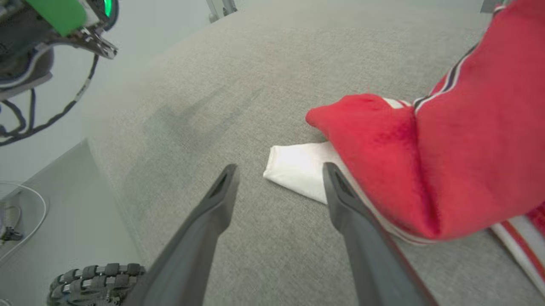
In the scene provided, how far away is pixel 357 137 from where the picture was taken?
118 millimetres

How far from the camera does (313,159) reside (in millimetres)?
157

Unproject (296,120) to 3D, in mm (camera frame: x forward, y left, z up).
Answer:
(192, -23, 30)

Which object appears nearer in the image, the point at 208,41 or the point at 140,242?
the point at 140,242

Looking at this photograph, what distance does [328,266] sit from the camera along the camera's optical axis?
121mm

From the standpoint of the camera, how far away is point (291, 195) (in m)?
0.15

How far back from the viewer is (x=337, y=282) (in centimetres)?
11.5

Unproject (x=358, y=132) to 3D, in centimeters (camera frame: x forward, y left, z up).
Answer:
(11.9, -4.9, 1.2)

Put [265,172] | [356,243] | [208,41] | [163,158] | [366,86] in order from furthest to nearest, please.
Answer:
[208,41]
[163,158]
[366,86]
[265,172]
[356,243]

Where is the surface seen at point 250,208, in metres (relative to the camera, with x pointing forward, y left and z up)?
(0.157, 0.016, -0.042)

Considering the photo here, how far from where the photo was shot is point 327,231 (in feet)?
0.43

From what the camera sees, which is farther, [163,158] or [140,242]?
[163,158]

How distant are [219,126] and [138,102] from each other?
0.18 metres

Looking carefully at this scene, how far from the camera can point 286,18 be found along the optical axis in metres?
0.36

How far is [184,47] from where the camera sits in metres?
0.40

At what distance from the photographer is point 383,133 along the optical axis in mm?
112

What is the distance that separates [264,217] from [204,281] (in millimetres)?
84

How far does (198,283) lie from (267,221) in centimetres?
8.7

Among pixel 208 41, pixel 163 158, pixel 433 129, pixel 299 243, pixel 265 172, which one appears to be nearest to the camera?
pixel 433 129

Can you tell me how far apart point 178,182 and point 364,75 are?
0.679ft

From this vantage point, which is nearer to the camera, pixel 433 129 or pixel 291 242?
pixel 433 129

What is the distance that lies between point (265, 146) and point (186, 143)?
0.09 m

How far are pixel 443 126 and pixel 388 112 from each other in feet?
0.10
